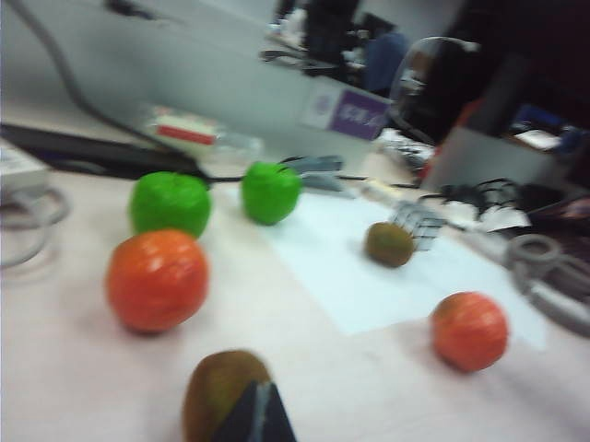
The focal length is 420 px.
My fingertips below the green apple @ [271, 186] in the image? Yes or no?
Yes.
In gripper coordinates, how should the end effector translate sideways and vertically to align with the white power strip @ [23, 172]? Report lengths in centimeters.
It's 24.5 cm left and 6.5 cm down.
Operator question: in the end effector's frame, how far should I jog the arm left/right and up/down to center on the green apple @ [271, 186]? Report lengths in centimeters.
Aligning the claw with the green apple @ [271, 186] in the end effector's frame takes 3.4 cm left and 13.6 cm down.
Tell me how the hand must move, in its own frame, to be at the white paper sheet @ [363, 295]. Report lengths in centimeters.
Shift 7.8 cm right, 23.7 cm down and 32.9 cm forward.
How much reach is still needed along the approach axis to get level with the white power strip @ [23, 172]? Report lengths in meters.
0.285 m forward.
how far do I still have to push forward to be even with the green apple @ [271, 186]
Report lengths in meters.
0.416 m forward.
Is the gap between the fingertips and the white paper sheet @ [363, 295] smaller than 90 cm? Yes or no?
yes
